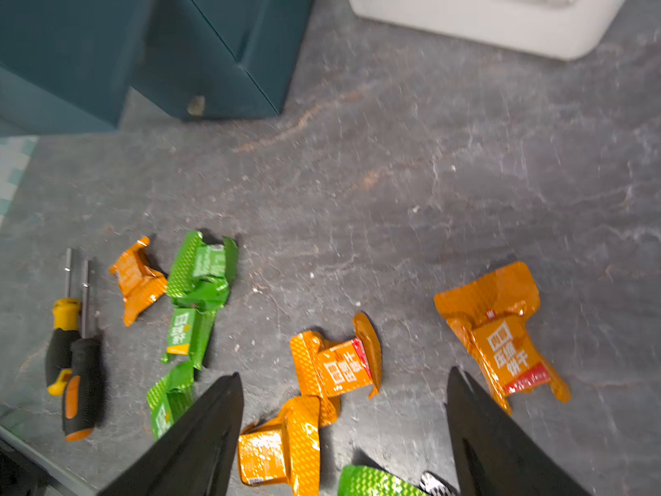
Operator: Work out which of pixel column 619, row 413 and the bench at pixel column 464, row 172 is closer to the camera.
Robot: pixel column 619, row 413
